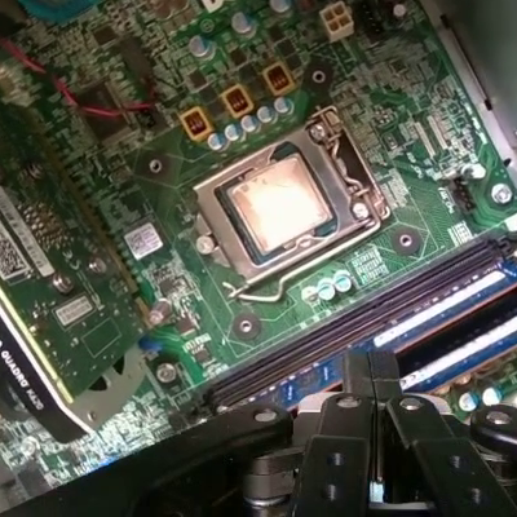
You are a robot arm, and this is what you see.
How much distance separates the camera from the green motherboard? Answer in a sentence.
The green motherboard appears at a camera distance of 20.5 cm.

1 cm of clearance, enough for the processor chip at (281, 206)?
No.

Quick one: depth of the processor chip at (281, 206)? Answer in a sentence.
From the lens, the processor chip at (281, 206) is about 20.3 cm away.

